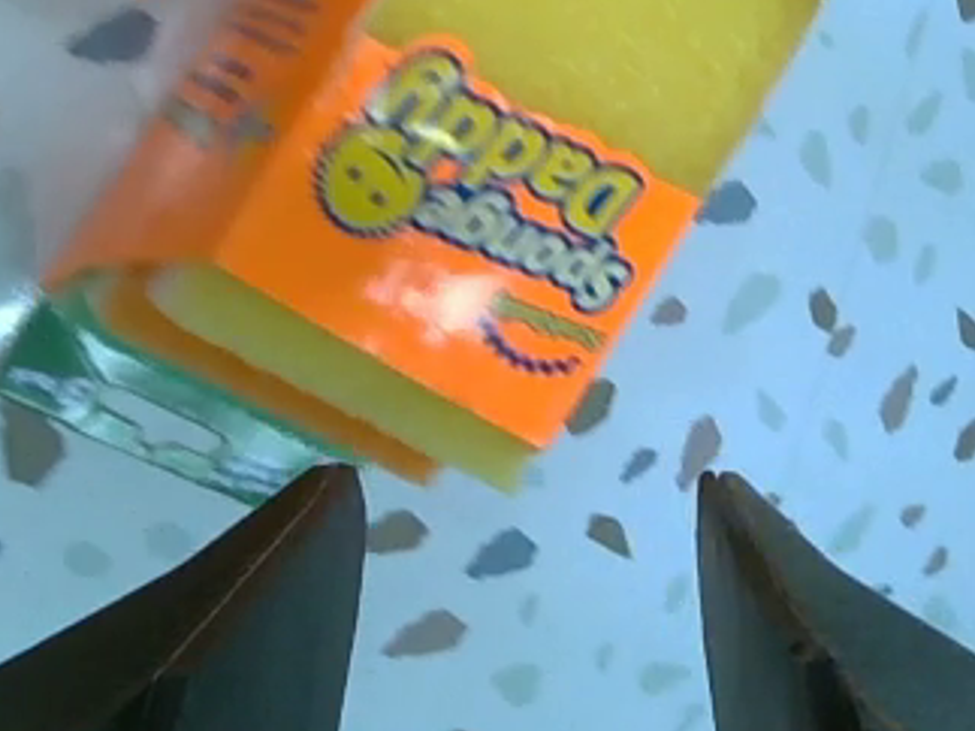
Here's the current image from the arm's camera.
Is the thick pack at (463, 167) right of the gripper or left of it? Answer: Confirmed: left.
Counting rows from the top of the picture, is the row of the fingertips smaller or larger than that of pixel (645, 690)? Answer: The row number is smaller for the fingertips.
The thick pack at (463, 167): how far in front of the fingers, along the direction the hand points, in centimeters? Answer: About 5.6 centimeters along the axis.
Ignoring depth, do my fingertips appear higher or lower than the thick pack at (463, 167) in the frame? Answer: In the frame, the fingertips appear lower than the thick pack at (463, 167).
